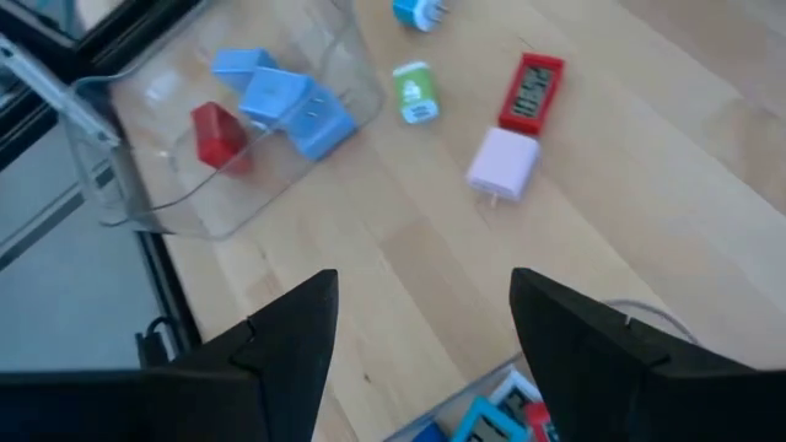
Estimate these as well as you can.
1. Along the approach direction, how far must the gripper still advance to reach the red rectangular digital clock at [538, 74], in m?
roughly 0.249 m
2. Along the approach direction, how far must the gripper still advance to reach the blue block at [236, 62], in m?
roughly 0.317 m
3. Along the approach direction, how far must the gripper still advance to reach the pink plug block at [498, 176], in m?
roughly 0.194 m
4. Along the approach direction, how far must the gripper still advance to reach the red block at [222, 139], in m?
roughly 0.281 m
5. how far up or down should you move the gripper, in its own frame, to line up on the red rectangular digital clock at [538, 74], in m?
up: 0.053 m
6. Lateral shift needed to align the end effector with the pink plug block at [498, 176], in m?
right: 0.068 m
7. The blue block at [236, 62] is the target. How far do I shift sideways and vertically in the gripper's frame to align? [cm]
left: 16.2 cm and up: 6.3 cm
